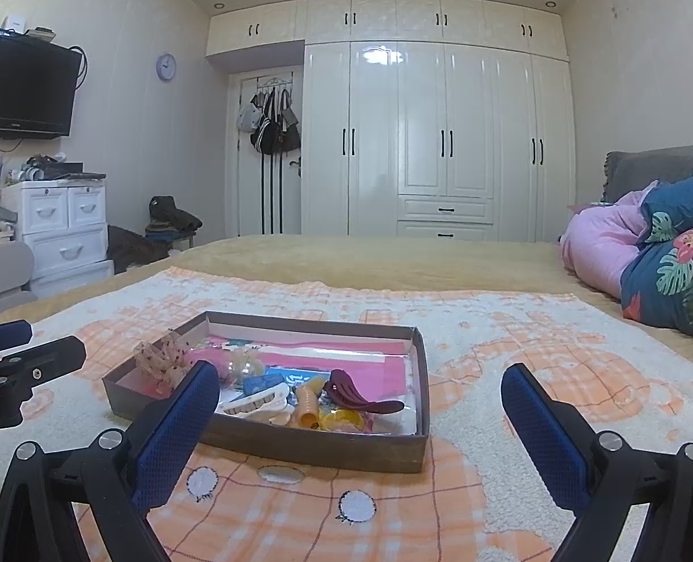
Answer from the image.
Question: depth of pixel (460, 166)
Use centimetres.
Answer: 258.8 centimetres

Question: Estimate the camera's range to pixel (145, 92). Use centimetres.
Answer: 197.8 centimetres

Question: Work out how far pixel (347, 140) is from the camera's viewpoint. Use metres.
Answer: 2.677 metres

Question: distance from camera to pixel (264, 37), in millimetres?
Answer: 2531 millimetres

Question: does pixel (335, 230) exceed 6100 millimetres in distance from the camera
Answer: no

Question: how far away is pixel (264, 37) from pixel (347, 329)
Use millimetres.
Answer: 3157 millimetres

